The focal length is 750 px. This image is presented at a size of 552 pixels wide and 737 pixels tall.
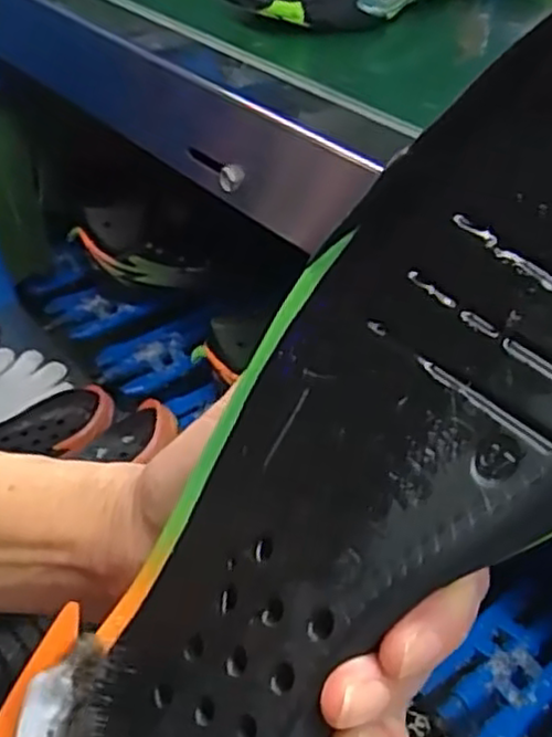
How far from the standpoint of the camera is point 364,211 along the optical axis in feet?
0.679

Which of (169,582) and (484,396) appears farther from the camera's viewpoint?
(169,582)

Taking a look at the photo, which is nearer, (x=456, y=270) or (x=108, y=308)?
(x=456, y=270)

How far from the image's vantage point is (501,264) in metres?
0.188

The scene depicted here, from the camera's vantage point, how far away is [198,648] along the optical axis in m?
0.214

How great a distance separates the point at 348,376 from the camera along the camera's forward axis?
0.697 feet

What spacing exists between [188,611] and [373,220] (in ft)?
0.402

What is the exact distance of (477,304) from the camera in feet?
0.628

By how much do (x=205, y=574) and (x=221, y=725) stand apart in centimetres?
4.1

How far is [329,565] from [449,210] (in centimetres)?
9.8

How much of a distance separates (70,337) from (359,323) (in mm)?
833

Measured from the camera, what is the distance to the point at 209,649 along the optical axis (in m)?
0.211

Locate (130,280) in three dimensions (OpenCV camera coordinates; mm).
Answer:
(-179, -109, 1009)

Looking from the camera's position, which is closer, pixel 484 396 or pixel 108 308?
pixel 484 396

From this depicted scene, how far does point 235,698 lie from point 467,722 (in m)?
0.438

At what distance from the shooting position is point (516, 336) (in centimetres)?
18.0

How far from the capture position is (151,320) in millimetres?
997

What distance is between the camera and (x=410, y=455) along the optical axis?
0.190 meters

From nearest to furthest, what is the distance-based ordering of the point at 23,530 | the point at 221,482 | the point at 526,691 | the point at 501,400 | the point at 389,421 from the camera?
the point at 501,400 < the point at 389,421 < the point at 221,482 < the point at 23,530 < the point at 526,691

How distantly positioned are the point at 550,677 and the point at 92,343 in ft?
2.210

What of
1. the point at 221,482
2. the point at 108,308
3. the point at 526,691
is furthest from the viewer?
the point at 108,308

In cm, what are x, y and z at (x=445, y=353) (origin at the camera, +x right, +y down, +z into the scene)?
(4.5, -0.4, 19.5)

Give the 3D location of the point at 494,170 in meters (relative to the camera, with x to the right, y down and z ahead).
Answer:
(0.055, -0.049, 0.189)
